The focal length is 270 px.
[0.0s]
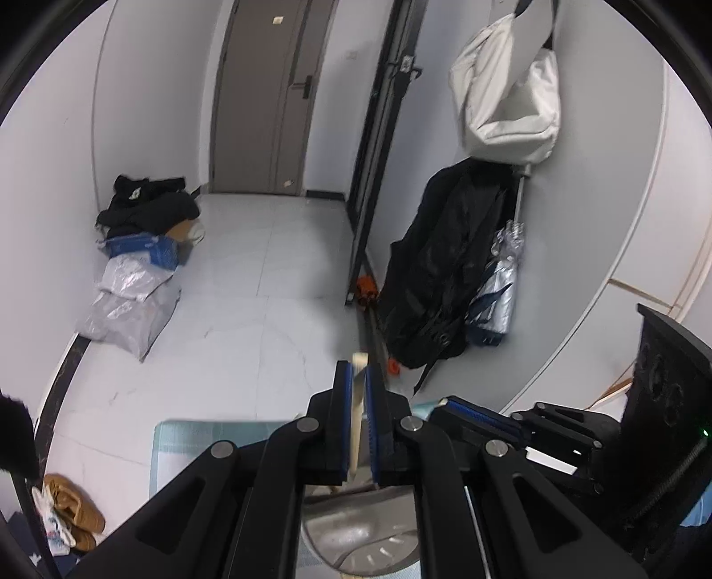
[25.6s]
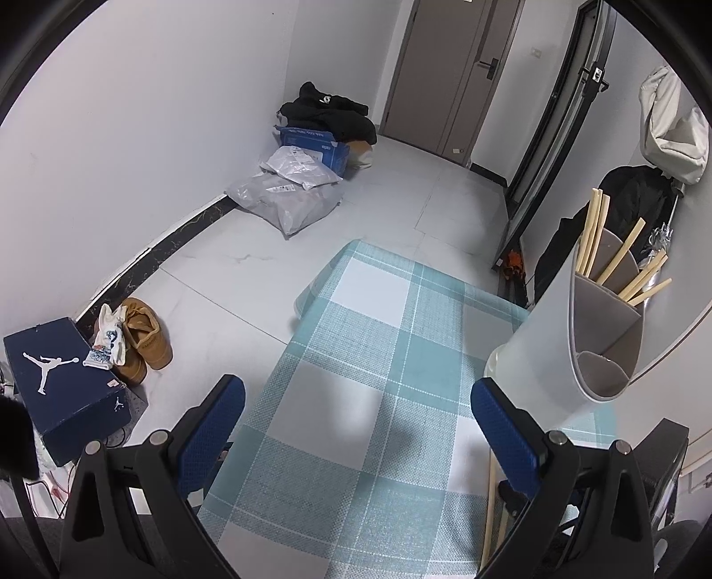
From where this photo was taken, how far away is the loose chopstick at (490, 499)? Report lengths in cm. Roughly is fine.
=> Roughly 17 centimetres.
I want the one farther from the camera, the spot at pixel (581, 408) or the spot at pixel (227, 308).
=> The spot at pixel (227, 308).
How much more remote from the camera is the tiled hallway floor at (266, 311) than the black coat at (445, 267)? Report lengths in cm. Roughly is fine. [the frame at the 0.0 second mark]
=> Roughly 65 centimetres.
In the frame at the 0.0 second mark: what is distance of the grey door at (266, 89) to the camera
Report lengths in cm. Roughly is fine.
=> Roughly 162 centimetres.
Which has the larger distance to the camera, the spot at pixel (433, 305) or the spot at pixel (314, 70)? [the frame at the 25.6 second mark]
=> The spot at pixel (314, 70).
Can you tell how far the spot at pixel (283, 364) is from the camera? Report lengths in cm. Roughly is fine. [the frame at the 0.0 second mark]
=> Roughly 90 centimetres.
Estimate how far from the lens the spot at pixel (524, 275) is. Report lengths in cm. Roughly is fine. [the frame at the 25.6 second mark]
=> Roughly 104 centimetres.
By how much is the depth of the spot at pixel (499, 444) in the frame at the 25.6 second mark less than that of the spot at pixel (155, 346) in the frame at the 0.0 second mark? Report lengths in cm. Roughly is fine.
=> 73 centimetres.
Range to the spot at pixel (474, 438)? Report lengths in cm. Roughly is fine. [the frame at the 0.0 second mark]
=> Roughly 12 centimetres.
